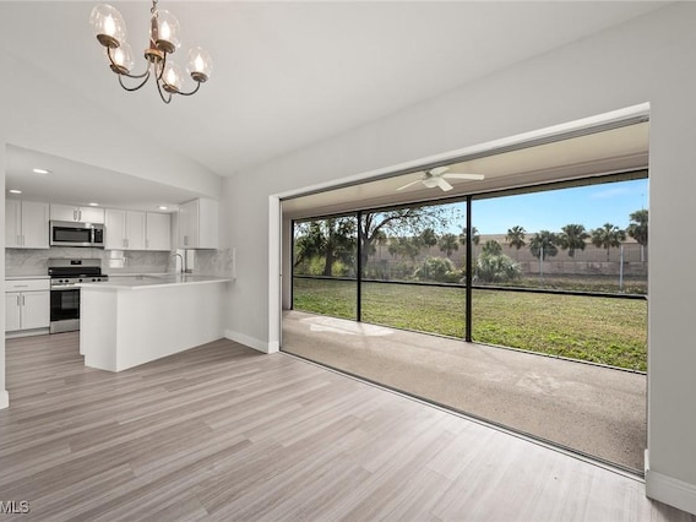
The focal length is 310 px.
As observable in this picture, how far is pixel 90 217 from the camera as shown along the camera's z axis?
17.3ft

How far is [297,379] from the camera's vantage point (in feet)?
10.1

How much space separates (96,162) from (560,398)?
5.01 m

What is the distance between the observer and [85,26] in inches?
89.7

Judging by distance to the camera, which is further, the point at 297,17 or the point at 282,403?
the point at 282,403

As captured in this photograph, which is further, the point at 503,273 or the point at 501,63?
the point at 503,273

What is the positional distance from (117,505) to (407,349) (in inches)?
134

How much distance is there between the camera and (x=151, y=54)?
64.2 inches

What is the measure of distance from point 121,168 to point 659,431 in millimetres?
4804

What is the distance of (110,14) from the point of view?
1.53 m

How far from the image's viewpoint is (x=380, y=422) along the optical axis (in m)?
2.31

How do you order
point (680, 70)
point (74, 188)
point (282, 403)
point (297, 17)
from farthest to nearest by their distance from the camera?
point (74, 188), point (282, 403), point (297, 17), point (680, 70)

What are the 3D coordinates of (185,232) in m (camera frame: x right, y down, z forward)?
(-2.56, -0.45, 4.83)

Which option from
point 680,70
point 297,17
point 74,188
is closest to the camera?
point 680,70

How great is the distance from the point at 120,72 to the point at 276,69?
1.14 meters

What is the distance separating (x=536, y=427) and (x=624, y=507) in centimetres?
75

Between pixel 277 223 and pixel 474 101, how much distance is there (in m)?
2.62

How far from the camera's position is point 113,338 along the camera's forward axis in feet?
10.6

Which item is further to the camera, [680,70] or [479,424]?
[479,424]

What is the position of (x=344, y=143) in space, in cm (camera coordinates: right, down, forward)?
(-4, -115, 307)

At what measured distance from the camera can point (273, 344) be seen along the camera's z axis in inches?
156

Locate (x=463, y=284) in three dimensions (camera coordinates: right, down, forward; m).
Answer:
(1.81, 0.38, 5.01)

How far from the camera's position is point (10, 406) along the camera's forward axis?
2384mm
